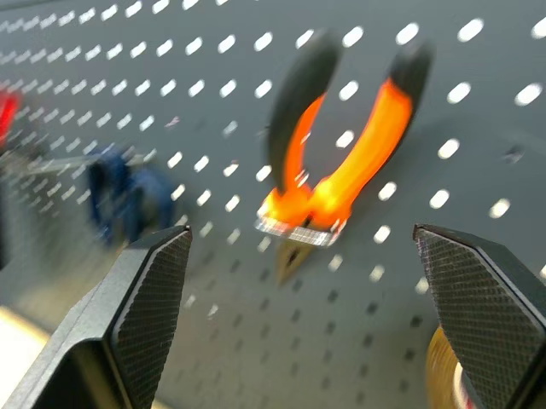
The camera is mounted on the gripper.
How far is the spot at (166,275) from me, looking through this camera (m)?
0.083 metres
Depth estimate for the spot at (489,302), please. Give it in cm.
7.0 centimetres
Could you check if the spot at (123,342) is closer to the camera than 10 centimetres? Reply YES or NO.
YES
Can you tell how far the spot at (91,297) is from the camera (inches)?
2.6 inches
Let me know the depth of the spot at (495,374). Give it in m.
0.069 metres
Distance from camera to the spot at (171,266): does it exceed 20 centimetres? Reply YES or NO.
NO
